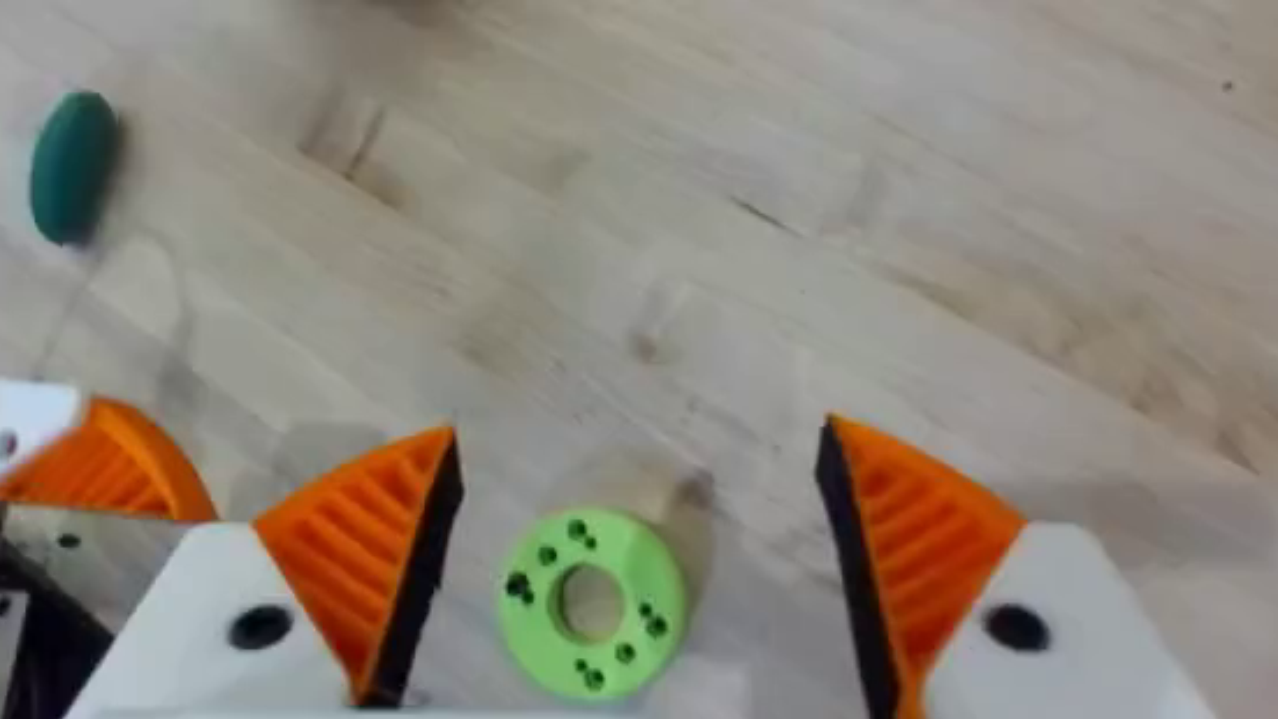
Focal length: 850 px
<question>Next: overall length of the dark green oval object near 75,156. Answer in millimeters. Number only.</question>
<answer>89</answer>
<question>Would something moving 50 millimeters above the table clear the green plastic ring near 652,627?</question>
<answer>Yes</answer>
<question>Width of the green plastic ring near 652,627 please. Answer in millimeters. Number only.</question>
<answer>88</answer>
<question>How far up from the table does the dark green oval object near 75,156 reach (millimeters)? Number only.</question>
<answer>38</answer>
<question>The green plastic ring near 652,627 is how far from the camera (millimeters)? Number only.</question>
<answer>387</answer>
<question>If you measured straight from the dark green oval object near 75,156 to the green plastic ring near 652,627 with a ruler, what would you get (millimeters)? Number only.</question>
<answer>416</answer>
